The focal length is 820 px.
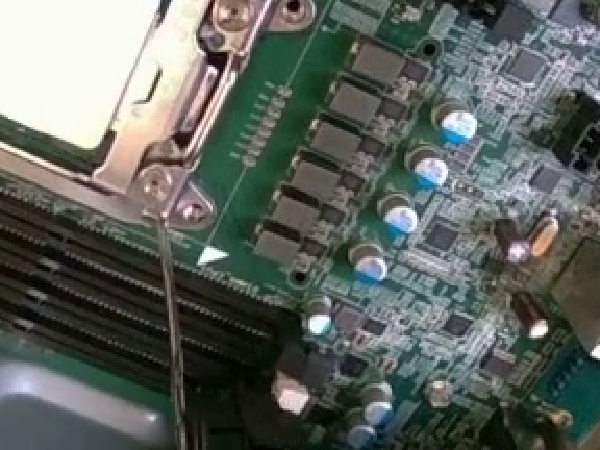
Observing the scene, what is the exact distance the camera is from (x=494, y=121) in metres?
0.20

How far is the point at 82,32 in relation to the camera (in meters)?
0.18

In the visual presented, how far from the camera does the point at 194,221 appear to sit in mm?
209

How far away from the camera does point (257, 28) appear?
0.603ft

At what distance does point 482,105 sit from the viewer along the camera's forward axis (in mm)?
200

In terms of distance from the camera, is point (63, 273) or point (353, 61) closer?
point (353, 61)

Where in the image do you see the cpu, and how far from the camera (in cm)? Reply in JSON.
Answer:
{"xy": [55, 34], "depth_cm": 17.9}

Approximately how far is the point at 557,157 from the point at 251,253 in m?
0.08

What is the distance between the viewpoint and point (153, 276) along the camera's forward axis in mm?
213

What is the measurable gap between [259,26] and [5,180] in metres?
0.08

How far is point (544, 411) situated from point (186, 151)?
0.12 meters

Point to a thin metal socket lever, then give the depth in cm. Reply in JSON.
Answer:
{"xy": [171, 315], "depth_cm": 21.5}

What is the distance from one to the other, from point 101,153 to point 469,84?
89 mm

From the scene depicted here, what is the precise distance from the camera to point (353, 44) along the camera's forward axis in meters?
0.19

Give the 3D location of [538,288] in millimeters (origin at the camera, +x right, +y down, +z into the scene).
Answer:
(60, 16, 223)

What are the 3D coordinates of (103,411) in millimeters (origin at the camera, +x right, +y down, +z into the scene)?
(-56, 53, 232)

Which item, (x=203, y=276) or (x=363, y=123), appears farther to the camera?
(x=203, y=276)

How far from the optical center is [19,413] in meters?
0.22
